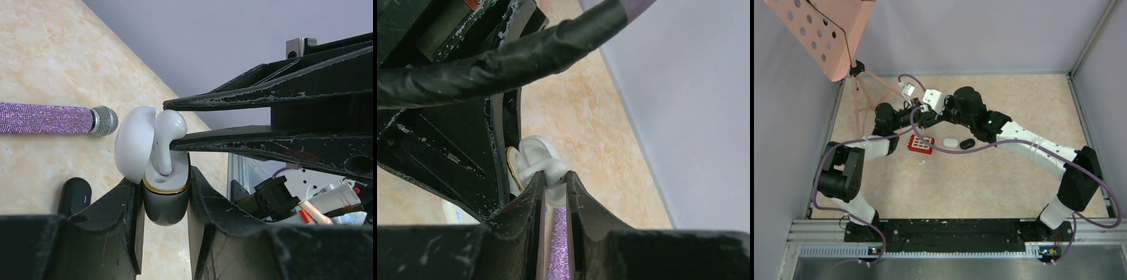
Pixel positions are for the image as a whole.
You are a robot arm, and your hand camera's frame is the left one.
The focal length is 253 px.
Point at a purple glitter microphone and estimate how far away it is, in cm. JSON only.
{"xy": [13, 116], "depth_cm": 30.2}
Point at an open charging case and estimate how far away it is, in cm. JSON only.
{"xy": [166, 201], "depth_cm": 11.0}
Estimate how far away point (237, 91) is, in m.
0.111
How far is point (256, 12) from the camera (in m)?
0.654
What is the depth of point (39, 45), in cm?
45.9
